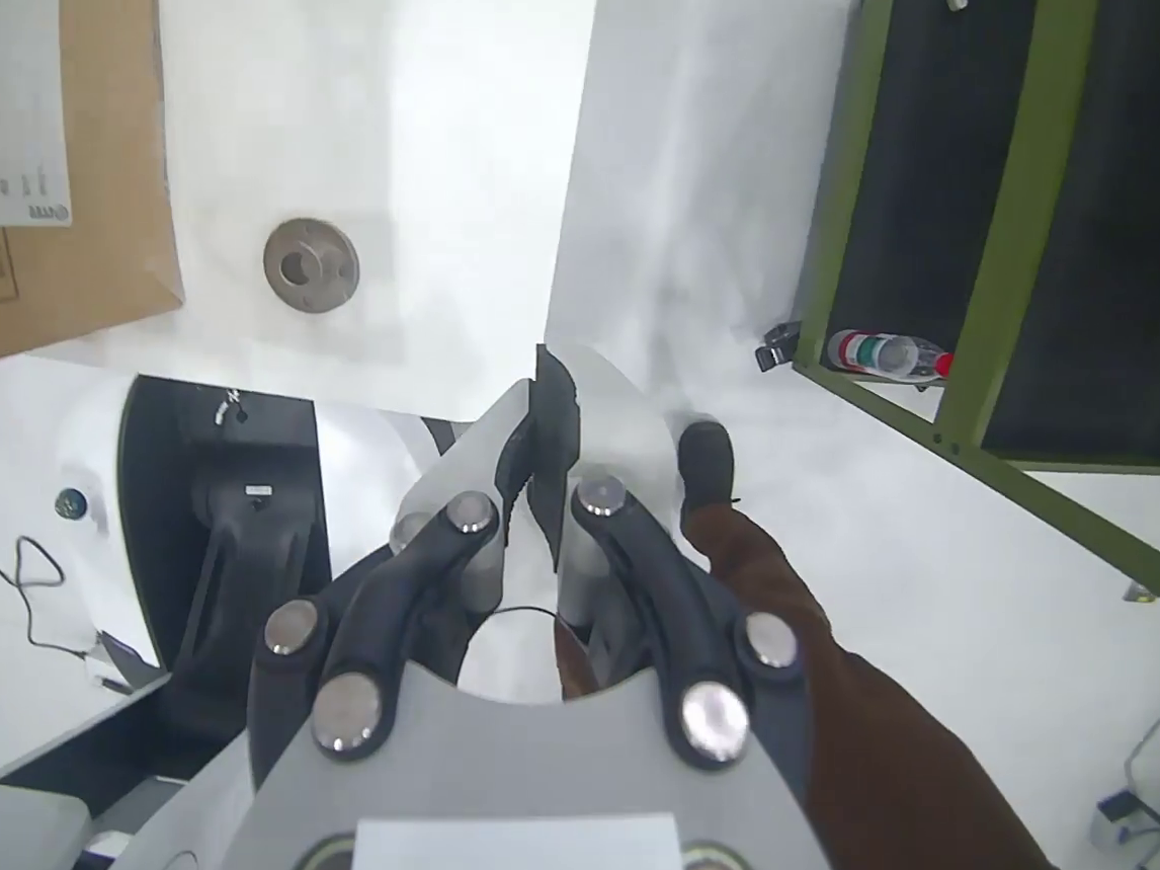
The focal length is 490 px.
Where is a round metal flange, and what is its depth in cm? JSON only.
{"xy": [310, 257], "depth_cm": 27.5}
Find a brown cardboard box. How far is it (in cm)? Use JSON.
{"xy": [17, 288], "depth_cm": 19.9}
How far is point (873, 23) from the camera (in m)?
0.660
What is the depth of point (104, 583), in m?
0.702
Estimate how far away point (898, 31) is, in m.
0.653
